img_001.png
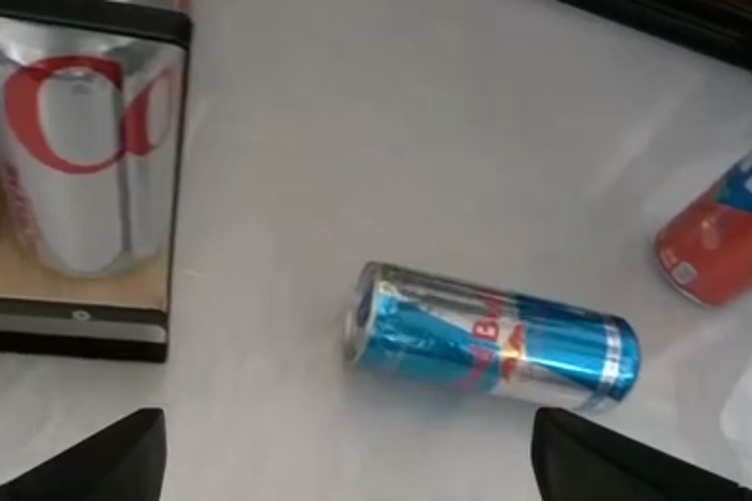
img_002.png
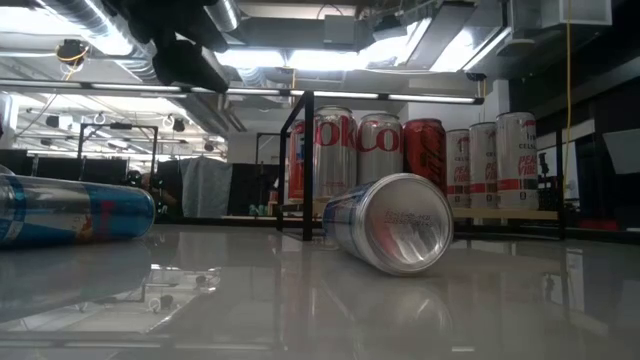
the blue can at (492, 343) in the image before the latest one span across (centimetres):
4.8
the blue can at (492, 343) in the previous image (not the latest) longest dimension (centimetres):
13.8
